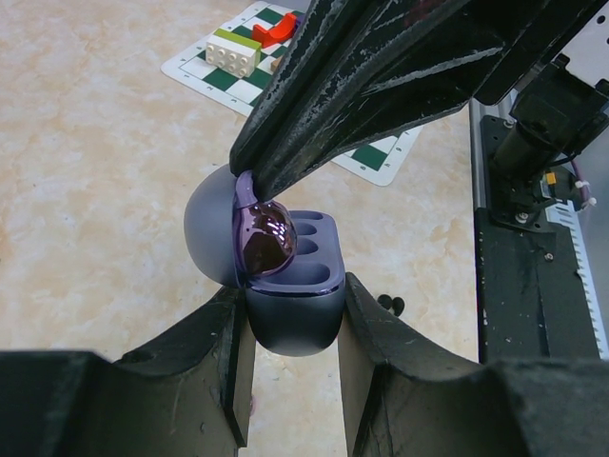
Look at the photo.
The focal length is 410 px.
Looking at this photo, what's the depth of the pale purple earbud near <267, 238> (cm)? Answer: 9.8cm
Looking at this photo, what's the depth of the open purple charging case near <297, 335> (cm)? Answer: 10.5cm
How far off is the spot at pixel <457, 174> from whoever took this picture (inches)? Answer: 20.5in
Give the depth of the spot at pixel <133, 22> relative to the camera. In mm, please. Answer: 585mm
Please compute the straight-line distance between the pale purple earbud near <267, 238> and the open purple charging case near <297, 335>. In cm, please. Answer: 2.7cm
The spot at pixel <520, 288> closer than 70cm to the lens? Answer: yes
